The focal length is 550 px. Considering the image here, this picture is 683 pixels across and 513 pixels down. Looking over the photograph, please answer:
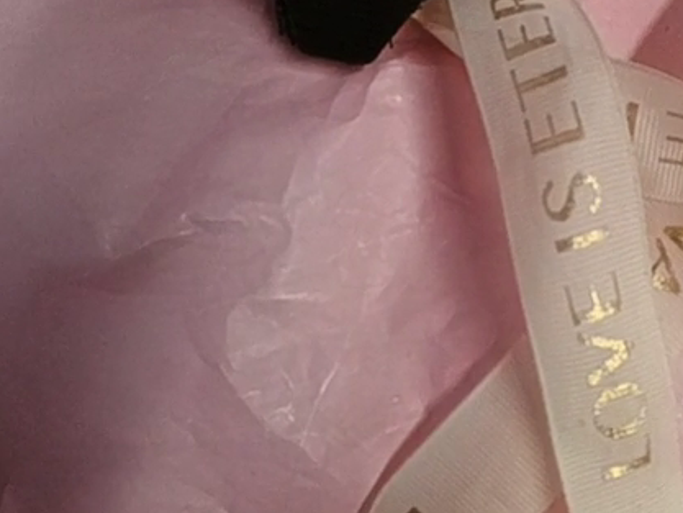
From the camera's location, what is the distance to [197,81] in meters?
0.097

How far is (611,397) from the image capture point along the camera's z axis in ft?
0.258

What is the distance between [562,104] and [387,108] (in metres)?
0.033

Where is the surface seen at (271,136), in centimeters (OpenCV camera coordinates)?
(-1.3, -2.1, 9.6)

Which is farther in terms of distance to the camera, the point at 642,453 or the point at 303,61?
the point at 303,61

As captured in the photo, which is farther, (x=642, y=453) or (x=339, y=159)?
(x=339, y=159)

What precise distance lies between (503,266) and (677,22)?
0.067 meters

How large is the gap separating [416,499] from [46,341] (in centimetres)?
7.0

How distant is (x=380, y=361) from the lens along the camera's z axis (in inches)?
3.70

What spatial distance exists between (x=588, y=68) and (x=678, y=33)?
3.6cm

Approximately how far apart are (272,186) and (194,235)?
0.016 metres

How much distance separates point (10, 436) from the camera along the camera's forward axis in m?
0.082

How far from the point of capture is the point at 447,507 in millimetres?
87

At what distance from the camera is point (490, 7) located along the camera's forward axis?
0.293 feet

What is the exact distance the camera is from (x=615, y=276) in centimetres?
7.9

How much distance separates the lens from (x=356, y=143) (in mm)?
99

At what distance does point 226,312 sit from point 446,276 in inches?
1.52

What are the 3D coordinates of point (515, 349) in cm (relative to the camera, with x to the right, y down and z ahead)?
(2.9, 1.6, 8.9)

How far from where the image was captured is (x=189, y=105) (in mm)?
96

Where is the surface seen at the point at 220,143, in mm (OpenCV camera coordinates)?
(-21, -20, 95)

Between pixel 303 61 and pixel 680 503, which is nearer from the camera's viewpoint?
pixel 680 503
